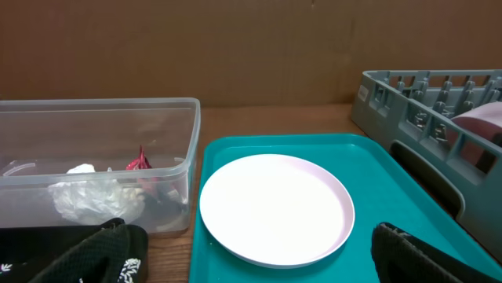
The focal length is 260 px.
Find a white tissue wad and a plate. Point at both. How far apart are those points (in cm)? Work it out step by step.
White tissue wad: at (91, 201), depth ≈ 24.5 cm
Plate: at (278, 215), depth ≈ 31.2 cm
Gap in the image plane ≈ 19.0 cm
Depth gap = 31.2 − 24.5 = 6.7 cm
Total distance = √(gap in the image plane² + depth gap²) = √(19.0² + 6.7²) = 20.1 cm
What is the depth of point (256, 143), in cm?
44.9
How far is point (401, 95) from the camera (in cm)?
42.2
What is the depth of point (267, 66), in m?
0.57
